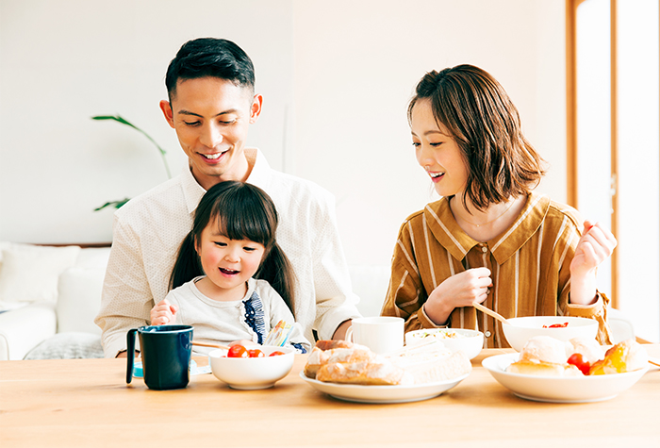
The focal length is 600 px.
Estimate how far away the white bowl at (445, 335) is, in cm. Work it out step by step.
Opposite edges: (406, 332), (481, 348)
True span ~ 13.4 cm
Span in the image = sqrt((481 - 406)**2 + (348 - 332)**2) = 77 px
Distance = focal length * true span / span in the image = 600 * 13.4 / 77 = 104.4 cm
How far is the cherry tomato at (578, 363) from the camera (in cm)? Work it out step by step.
Opposite edges: (567, 358), (589, 373)
True span ~ 3.6 cm
Span in the image = sqrt((589 - 567)**2 + (373 - 358)**2) = 27 px
Distance = focal length * true span / span in the image = 600 * 3.6 / 27 = 80.0 cm
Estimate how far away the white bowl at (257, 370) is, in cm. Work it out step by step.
Opposite edges: (211, 370), (293, 364)
True span ~ 12.0 cm
Span in the image = sqrt((293 - 211)**2 + (370 - 364)**2) = 82 px
Distance = focal length * true span / span in the image = 600 * 12.0 / 82 = 87.8 cm
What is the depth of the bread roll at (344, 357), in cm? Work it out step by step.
Opposite edges: (303, 370), (369, 348)
True span ~ 9.5 cm
Span in the image = sqrt((369 - 303)**2 + (370 - 348)**2) = 70 px
Distance = focal length * true span / span in the image = 600 * 9.5 / 70 = 81.4 cm
